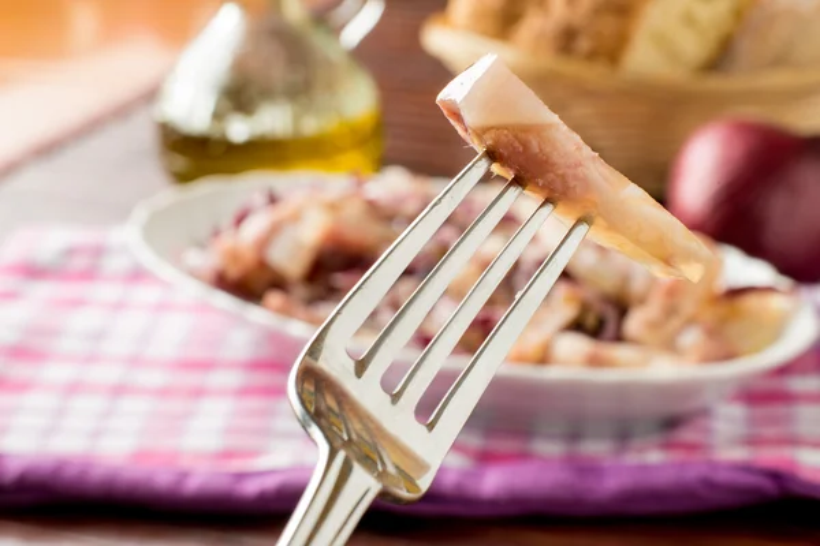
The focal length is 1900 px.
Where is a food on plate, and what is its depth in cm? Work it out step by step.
Location: (565, 326)
Opposite edges: (187, 250), (778, 332)
Apparent span = sqrt((778 - 187)^2 + (332 - 250)^2) = 597 px
Physical span ≈ 18.8 cm
Depth = focal length * physical span / apparent span = 1900 * 18.8 / 597 = 59.8 cm
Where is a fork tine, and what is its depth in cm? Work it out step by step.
Location: (502, 340)
Opposite edges: (436, 438), (586, 220)
Apparent span = sqrt((586 - 436)^2 + (438 - 220)^2) = 265 px
Physical span ≈ 5.2 cm
Depth = focal length * physical span / apparent span = 1900 * 5.2 / 265 = 37.3 cm
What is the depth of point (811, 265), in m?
0.70
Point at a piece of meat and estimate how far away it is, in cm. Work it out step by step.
Location: (566, 169)
Opposite edges: (454, 79), (700, 276)
Apparent span = sqrt((700 - 454)^2 + (276 - 79)^2) = 315 px
Physical span ≈ 6.2 cm
Depth = focal length * physical span / apparent span = 1900 * 6.2 / 315 = 37.4 cm
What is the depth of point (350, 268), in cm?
61.1
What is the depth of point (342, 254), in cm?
61.1
